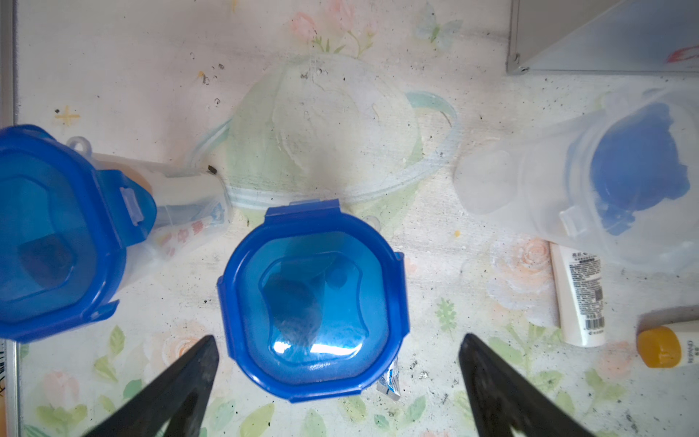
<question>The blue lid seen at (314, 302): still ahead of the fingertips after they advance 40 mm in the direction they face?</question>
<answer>No</answer>
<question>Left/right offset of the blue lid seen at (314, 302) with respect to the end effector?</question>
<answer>Left by 0.5 in</answer>
